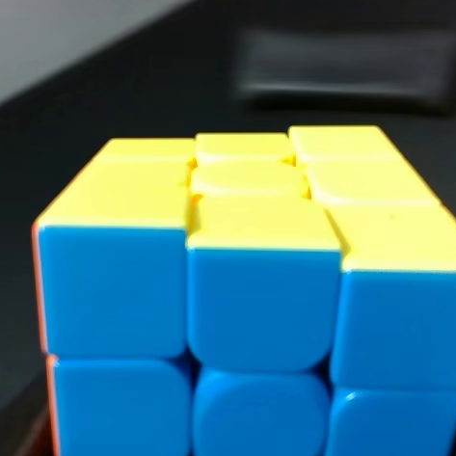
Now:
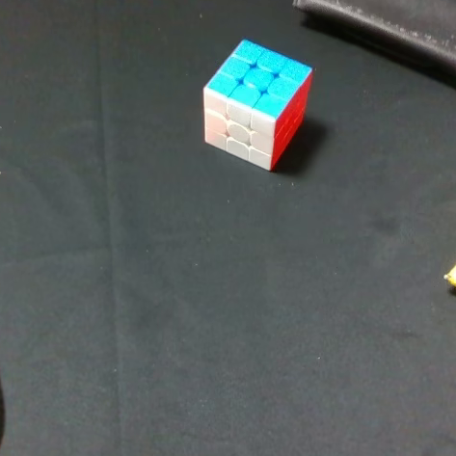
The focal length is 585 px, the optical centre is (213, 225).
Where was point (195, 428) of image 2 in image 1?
out of view
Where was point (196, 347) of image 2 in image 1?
out of view
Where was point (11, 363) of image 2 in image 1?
out of view
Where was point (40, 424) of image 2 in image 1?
out of view
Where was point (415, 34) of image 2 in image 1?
[385, 84]
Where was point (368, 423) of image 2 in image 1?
out of view
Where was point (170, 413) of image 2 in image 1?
out of view
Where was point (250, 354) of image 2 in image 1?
out of view
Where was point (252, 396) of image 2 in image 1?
out of view
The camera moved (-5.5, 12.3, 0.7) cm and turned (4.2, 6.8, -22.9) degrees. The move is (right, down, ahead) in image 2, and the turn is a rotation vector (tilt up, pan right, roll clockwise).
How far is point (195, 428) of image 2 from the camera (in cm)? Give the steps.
Match in image 1: out of view, so can't triangulate
Estimated depth ≈ 33.1 cm
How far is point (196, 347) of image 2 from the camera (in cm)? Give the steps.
Match in image 1: out of view, so can't triangulate
Estimated depth ≈ 35.5 cm
